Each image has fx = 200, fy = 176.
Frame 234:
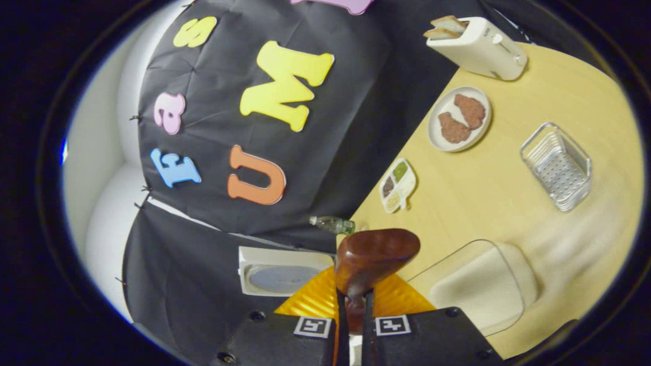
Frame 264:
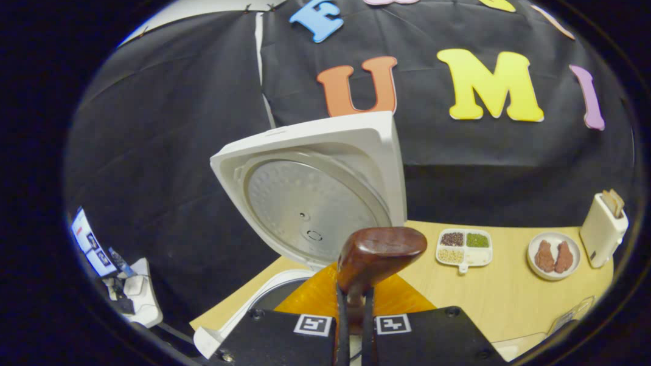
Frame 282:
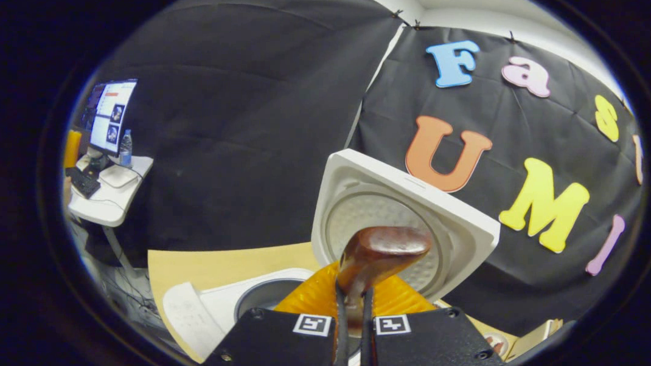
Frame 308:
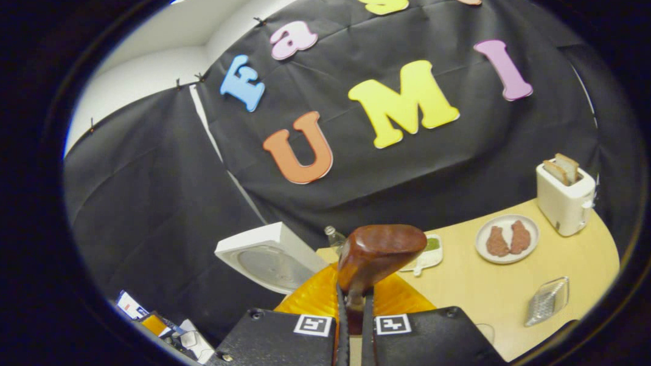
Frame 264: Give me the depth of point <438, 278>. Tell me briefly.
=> Looks like 362 mm.
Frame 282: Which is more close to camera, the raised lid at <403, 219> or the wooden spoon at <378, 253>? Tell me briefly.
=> The wooden spoon is nearer the lens.
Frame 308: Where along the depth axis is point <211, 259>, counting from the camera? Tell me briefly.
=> Roughly 1013 mm.
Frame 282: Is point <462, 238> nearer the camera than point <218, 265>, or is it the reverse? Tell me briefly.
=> Pretty sure it's point <462, 238>.
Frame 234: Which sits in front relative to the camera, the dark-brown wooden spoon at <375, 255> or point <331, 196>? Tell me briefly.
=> I'd say the dark-brown wooden spoon at <375, 255>.
